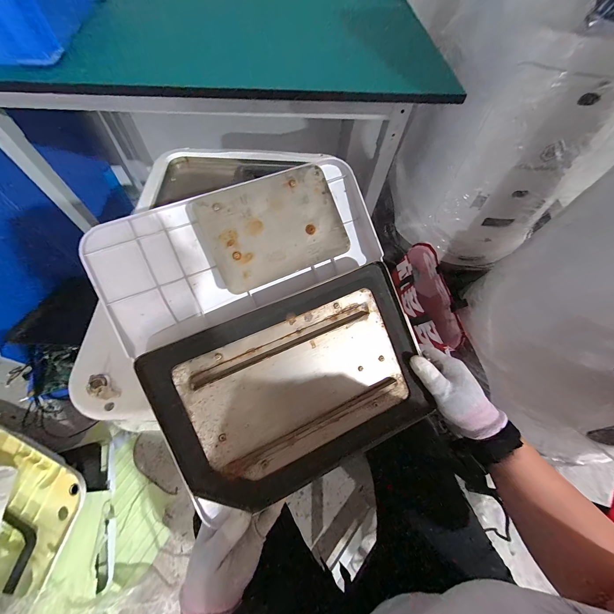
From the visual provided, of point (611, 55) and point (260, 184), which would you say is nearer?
point (260, 184)

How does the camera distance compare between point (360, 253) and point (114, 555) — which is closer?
point (360, 253)

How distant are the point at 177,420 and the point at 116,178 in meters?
1.295

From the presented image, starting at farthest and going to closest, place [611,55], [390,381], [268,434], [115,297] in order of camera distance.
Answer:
[611,55] → [390,381] → [268,434] → [115,297]

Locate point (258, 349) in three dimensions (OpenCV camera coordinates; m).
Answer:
(-0.056, 0.049, 0.310)

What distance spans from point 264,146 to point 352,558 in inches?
58.88

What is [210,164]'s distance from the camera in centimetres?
60.6

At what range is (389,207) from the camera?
3.448 ft

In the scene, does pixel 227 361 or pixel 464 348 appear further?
pixel 464 348

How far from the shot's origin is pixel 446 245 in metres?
0.972

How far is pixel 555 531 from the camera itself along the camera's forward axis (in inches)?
11.53

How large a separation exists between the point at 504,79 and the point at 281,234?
72.2 cm

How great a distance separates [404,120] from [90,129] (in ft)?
3.738

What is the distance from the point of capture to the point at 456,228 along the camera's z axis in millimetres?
912

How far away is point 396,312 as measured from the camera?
34.5 centimetres

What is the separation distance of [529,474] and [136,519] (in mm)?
965

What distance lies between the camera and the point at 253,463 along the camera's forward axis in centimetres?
30.7

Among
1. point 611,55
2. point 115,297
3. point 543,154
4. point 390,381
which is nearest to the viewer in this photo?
point 115,297

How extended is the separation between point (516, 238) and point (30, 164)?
1.381 meters

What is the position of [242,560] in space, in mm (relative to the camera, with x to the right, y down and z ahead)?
(-71, 280, 297)

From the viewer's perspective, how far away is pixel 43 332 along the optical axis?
35.46 inches

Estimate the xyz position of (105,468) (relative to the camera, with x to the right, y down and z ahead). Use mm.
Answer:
(-583, 466, 775)

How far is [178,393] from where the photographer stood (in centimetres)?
29.2
